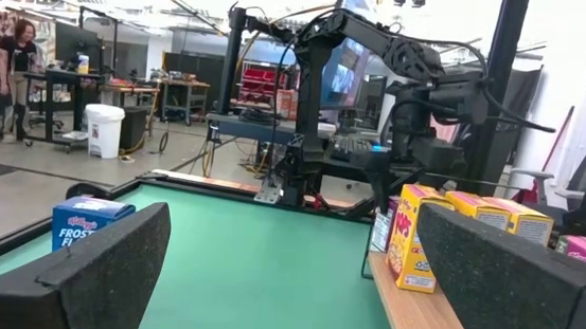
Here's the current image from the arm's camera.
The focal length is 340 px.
If the yellow cereal box at (531, 224) were pushed sideways toward the image's nearest edge, would it go left or right? right
To shove the pink Raisin Bran box at (581, 248) toward the middle of the image, which side of it do you press on, left or right? right
